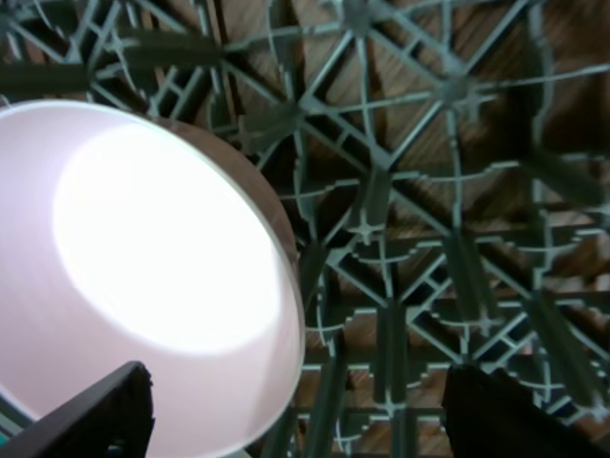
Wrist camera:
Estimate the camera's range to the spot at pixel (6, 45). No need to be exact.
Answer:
~24 cm.
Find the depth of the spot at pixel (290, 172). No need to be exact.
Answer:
~24 cm.
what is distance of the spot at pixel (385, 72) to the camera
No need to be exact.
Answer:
~21 cm.
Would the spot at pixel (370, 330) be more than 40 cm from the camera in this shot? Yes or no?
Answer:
No.
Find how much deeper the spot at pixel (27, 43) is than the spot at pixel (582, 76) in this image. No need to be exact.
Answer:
~4 cm.
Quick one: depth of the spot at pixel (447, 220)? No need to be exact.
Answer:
~23 cm.
